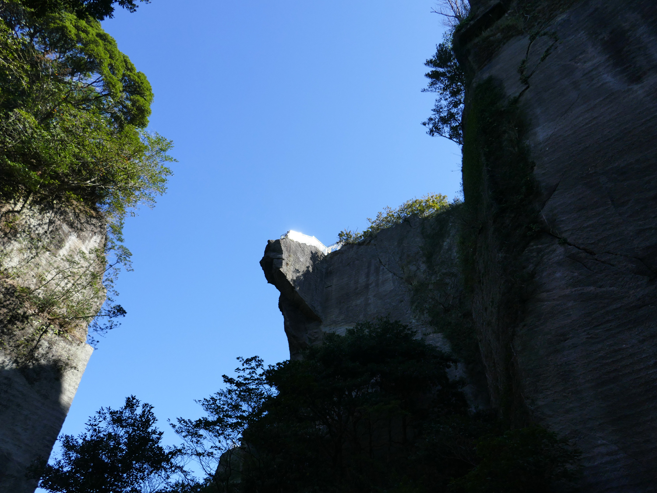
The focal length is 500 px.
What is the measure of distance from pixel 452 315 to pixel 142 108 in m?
16.8

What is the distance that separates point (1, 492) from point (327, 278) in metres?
13.6

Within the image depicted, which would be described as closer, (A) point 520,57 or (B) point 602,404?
(B) point 602,404

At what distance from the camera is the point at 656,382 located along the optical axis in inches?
296

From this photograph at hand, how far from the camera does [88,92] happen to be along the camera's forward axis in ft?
70.0

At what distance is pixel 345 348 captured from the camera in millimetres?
14266

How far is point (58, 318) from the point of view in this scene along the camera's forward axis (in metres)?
17.1

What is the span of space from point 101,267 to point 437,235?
13056mm

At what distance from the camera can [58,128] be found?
17.9m

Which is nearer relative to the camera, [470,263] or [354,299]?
[470,263]

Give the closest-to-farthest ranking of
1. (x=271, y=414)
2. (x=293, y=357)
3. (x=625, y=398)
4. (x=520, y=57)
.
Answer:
(x=625, y=398)
(x=271, y=414)
(x=520, y=57)
(x=293, y=357)

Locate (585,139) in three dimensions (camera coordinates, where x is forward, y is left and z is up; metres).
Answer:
(10.88, -5.55, 2.31)

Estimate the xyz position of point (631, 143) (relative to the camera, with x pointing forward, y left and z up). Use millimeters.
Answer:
(10000, -6016, 2053)

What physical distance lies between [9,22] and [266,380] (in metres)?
17.8

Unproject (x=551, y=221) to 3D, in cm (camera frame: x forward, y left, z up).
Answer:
(1051, -466, 53)

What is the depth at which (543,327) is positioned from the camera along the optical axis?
9.37m

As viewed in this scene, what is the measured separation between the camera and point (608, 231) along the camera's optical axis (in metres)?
9.45

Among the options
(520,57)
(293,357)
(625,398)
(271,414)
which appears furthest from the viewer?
(293,357)

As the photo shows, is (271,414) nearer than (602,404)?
No

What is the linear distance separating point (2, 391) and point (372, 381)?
1077 cm

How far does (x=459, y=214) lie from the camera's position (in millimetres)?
15969

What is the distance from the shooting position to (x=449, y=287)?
17.4m

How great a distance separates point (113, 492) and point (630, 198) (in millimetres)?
13020
